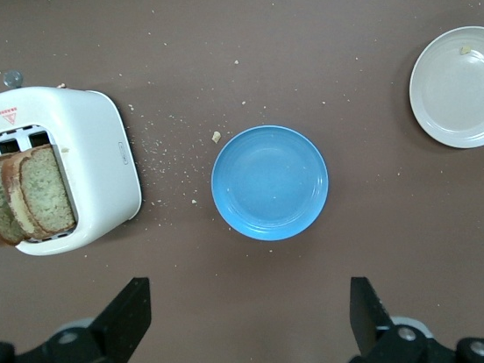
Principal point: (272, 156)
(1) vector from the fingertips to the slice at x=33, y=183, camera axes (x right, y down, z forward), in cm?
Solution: -26.9, -3.0, 22.9
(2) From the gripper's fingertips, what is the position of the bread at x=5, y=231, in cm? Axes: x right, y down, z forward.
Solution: -30.0, 2.5, 22.6
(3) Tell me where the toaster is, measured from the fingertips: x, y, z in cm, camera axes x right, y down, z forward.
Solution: -25.0, -10.9, 28.6
